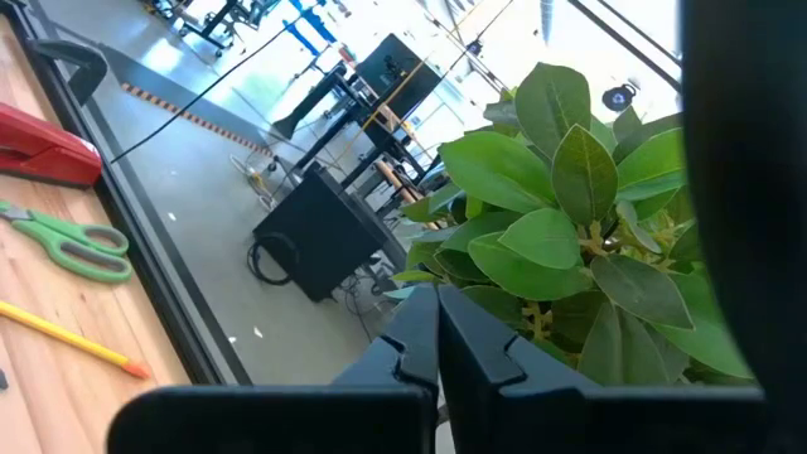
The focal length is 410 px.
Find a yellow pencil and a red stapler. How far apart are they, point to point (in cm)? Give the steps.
Yellow pencil: pixel (133, 366), depth: about 36.0 cm
Red stapler: pixel (46, 155), depth: about 41.0 cm
Gap across the image: about 23.1 cm
Depth gap = 41.0 - 36.0 = 5.0 cm
Distance = sqrt(gap across the image^2 + depth gap^2) = sqrt(23.1^2 + 5.0^2) = 23.6 cm
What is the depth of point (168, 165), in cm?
228.0
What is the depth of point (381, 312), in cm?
314.8
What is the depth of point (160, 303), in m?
0.427
